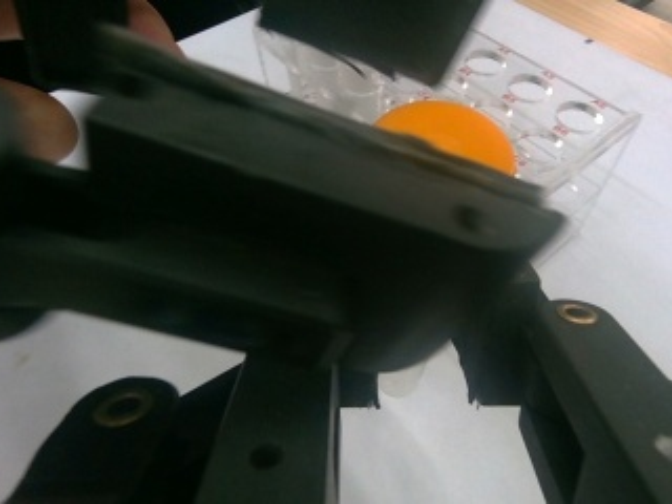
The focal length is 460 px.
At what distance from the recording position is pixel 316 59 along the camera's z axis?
19.5 cm

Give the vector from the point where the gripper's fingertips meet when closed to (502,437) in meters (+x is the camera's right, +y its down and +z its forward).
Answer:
(0.045, 0.065, 0.059)

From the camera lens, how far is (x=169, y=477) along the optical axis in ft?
0.22

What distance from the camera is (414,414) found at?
17.8cm

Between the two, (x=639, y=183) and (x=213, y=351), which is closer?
(x=213, y=351)

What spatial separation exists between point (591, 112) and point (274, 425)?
167 mm

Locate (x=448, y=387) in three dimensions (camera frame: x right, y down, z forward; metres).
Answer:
(0.046, 0.055, 0.183)

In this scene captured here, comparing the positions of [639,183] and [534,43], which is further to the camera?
[534,43]

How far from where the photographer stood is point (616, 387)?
0.203ft

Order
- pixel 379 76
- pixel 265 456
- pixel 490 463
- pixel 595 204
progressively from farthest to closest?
pixel 595 204, pixel 379 76, pixel 490 463, pixel 265 456

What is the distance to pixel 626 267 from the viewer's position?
0.20m

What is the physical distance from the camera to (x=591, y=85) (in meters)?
0.28

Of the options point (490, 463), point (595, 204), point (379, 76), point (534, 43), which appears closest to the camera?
point (490, 463)

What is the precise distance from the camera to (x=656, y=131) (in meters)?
0.25

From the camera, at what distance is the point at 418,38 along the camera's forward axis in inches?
3.16

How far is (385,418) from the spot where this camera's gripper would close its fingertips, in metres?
0.09

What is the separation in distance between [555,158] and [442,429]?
4.33 inches

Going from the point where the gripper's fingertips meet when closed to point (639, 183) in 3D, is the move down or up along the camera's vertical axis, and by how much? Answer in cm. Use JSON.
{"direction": "up", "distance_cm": 4.4}

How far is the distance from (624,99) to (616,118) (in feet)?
0.47

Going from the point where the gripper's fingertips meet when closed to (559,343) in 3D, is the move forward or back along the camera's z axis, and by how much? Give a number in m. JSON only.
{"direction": "back", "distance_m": 0.038}

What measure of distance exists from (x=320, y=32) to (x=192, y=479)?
0.08m

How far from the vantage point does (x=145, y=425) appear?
68mm

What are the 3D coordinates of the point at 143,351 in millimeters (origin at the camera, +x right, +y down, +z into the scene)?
(-83, 43, 206)

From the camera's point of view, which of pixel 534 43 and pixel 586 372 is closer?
pixel 586 372

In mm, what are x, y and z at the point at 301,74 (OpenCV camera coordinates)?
(-15, -80, 208)

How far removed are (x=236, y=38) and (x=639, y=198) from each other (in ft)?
0.96
